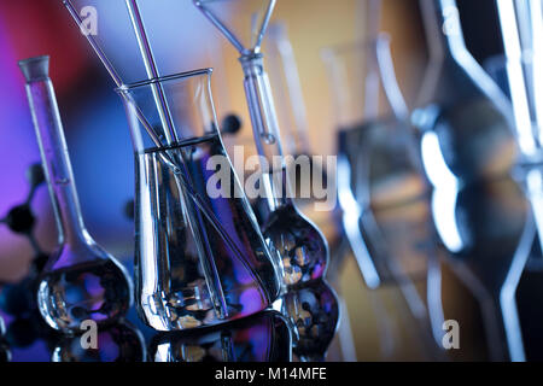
Q1. Could you tell me the width of the flask neck at (x=57, y=164) (millimeters)? Number only.
A1. 16

Q2. Set the gripper width for the glass stem at (x=266, y=130): how wide is it (millimeters)? Number only.
A2. 15

Q3. Based on this photo, what's the distance between the flask neck at (x=57, y=164) and the glass stem at (x=266, y=130) (millimeters)? Number only.
A3. 135

Q4. Which would measure longer end to end, the laboratory glassware at (x=77, y=252) or the glass stem at (x=266, y=130)?
A4. laboratory glassware

Q5. What is the maximum extent of the flask neck at (x=57, y=164) (millimeters)? Number only.
A5. 107

